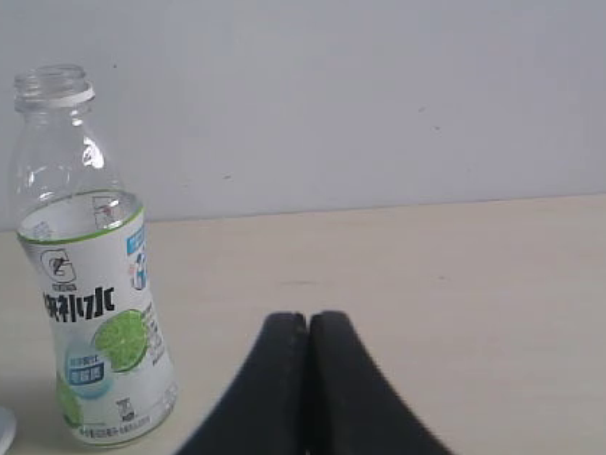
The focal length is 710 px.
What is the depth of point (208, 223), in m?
0.717
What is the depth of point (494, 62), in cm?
66.0
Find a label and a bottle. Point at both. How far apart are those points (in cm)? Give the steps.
Label: pixel (116, 374), depth ≈ 42.7 cm
Bottle: pixel (80, 223), depth ≈ 39.5 cm
Offset across the image ≈ 9.4 cm
Depth offset = 42.7 − 39.5 = 3.2 cm
Straight-line distance = √(offset across the image² + depth offset²) = √(9.4² + 3.2²) = 9.9 cm
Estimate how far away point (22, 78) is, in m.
0.392
